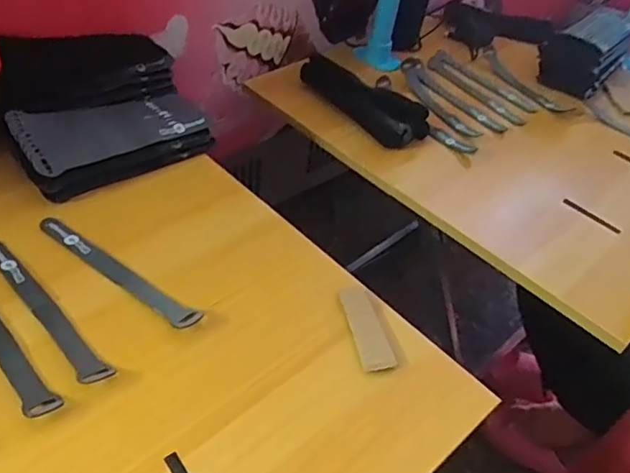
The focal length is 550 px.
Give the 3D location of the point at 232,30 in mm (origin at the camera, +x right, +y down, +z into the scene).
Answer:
(-120, -299, 798)

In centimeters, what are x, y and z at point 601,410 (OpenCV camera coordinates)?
(41.1, 25.1, 82.6)

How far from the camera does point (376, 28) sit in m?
0.873

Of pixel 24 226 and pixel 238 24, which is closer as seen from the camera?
pixel 24 226

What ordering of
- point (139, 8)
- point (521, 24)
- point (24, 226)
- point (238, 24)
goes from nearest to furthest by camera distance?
point (24, 226), point (139, 8), point (238, 24), point (521, 24)

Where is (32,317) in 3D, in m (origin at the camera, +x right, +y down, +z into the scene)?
(-0.232, 0.067, 0.441)

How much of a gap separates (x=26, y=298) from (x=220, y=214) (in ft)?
0.625

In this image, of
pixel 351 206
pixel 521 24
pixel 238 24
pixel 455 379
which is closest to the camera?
pixel 455 379

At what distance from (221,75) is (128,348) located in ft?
1.711

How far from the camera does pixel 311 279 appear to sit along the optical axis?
507mm

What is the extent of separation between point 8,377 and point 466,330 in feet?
3.355

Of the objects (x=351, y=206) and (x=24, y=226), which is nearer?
(x=24, y=226)

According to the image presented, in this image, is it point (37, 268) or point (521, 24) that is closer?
point (37, 268)

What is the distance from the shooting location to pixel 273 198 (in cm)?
135.3

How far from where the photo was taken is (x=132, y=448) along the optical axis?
0.379m

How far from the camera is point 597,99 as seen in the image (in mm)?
868

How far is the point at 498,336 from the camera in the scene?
3.966 ft

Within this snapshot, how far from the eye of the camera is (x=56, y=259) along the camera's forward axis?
0.488 metres

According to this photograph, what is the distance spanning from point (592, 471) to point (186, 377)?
809 millimetres

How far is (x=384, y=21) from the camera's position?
858 millimetres

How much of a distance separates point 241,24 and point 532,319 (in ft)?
1.971

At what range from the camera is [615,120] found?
0.872 meters

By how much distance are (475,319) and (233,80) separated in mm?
739
